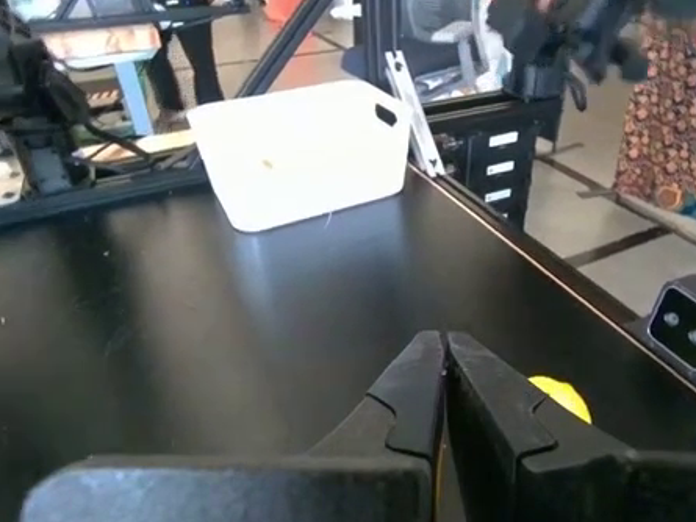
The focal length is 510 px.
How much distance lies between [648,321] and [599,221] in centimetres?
194.2

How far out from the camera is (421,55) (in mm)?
2227

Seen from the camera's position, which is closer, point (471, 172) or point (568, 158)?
point (471, 172)

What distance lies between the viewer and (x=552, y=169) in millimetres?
2477

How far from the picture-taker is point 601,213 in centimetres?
209.5

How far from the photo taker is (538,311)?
35.2 cm

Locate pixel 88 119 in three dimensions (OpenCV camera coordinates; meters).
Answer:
(-0.257, -0.141, 0.535)

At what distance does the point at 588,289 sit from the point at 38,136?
50.8 cm

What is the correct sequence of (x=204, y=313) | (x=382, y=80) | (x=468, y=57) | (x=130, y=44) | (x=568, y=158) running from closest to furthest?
(x=204, y=313), (x=382, y=80), (x=130, y=44), (x=468, y=57), (x=568, y=158)

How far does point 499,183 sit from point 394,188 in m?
0.266

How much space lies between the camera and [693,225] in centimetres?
187.2

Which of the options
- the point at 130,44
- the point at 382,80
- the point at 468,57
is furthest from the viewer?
the point at 468,57

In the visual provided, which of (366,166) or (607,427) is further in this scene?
(366,166)

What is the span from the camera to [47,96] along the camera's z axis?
19.17 inches

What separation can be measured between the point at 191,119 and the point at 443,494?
41.3cm

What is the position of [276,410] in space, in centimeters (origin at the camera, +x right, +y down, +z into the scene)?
(-4.1, 8.7, 29.9)

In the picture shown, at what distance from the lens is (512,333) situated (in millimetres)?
336

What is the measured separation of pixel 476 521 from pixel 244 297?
329 mm

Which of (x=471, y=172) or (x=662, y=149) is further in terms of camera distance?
(x=662, y=149)

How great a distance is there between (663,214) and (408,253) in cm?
200.6

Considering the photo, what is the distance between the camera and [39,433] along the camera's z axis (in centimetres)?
30.0

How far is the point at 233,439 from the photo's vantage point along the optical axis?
0.285m

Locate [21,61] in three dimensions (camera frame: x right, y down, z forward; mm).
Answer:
(-273, -167, 456)
